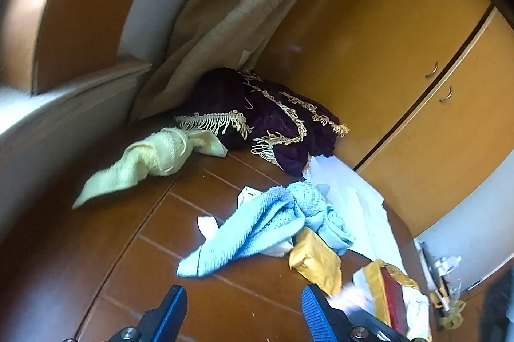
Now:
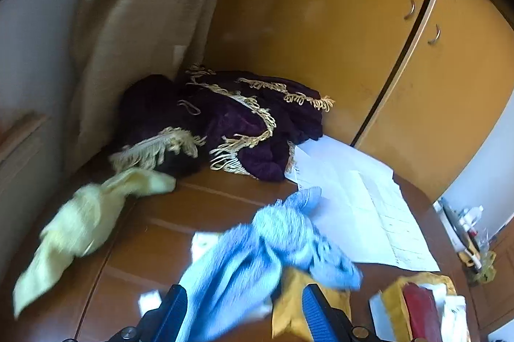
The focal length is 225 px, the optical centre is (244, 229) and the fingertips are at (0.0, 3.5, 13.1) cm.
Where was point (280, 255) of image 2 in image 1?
[303, 213]
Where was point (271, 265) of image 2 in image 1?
[298, 216]
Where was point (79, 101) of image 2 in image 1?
[174, 66]
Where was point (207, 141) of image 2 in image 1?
[253, 131]
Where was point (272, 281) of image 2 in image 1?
[296, 227]
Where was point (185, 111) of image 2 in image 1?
[244, 103]
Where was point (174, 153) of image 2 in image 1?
[235, 130]
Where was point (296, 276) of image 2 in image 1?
[310, 232]
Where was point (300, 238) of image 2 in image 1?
[317, 207]
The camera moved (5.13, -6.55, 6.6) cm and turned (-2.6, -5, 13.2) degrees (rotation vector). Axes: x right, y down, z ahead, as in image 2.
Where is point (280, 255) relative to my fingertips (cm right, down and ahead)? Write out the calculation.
In image 1: (303, 213)
Lens distortion: small
Without the rotation = (303, 213) rotated by (2.6, 5, -13.2) degrees = (318, 186)
Disparity in y = 186 - 255 = -69 px
Pixels from centre = 186 - 229 = -43 px
Depth = (focal length * move down - pixels from centre * move ahead) / disparity = (225 * (-6.55) - (-43) * 6.6) / (-69) = (-1473.75 - (-283.8)) / (-69) = -1189.95 / (-69) = 17.2 cm
Right of the camera = (x - centre x) * depth / focal length = (280 - 244) * 17.2 / 225 = 2.8 cm
Down from the camera = (y - centre y) * depth / focal length = (255 - 229) * 17.2 / 225 = 2.0 cm
Offset = (right, down, depth) - fingertips = (2.8, 2.0, 17.2) - (0.0, 3.5, 13.1) = (2.8, -1.5, 4.1) cm
Would the fingertips close on that exact spot? no
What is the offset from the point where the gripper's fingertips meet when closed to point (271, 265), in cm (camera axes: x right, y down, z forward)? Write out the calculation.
In image 1: (298, 216)
Lens distortion: small
Without the rotation = (298, 216) rotated by (2.6, 5, -13.2) degrees = (314, 191)
Disparity in y = 191 - 265 = -74 px
Pixels from centre = 191 - 229 = -38 px
Depth = (focal length * move down - pixels from centre * move ahead) / disparity = (225 * (-6.55) - (-38) * 6.6) / (-74) = (-1473.75 - (-250.8)) / (-74) = -1222.95 / (-74) = 16.5 cm
Right of the camera = (x - centre x) * depth / focal length = (271 - 244) * 16.5 / 225 = 2.0 cm
Down from the camera = (y - centre y) * depth / focal length = (265 - 229) * 16.5 / 225 = 2.6 cm
Offset = (right, down, depth) - fingertips = (2.0, 2.6, 16.5) - (0.0, 3.5, 13.1) = (2.0, -0.9, 3.4) cm
Would the fingertips close on that exact spot? no
